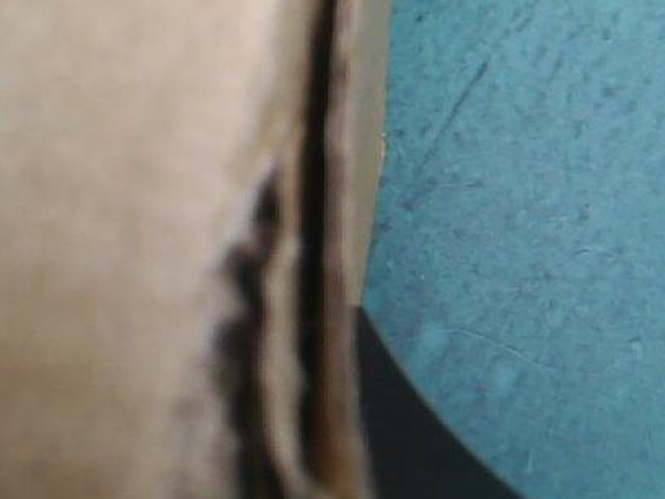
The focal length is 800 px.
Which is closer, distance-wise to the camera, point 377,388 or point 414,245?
point 377,388

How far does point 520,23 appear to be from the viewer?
0.822ft

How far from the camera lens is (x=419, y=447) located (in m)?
0.085

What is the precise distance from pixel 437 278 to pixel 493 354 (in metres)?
0.025

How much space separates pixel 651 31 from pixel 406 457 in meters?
0.207

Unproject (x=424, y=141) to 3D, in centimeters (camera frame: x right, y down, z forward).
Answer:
(2.8, -3.3, 24.5)

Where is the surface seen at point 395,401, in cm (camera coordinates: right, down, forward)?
(0.7, 1.7, 9.3)

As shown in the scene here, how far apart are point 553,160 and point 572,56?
0.114 feet

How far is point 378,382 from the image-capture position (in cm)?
9.9

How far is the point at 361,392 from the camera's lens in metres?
0.096

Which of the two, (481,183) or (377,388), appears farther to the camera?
(481,183)

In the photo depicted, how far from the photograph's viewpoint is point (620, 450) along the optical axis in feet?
0.735

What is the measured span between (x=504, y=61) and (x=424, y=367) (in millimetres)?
97

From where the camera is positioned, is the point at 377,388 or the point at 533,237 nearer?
the point at 377,388

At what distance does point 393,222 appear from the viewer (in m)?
0.240

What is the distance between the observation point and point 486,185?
241 millimetres

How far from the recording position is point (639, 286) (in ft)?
0.761

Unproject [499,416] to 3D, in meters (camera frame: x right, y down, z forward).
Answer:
(0.045, 0.044, 0.227)

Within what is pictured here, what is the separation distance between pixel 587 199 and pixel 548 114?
0.028m

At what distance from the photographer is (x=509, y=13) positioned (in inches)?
9.89
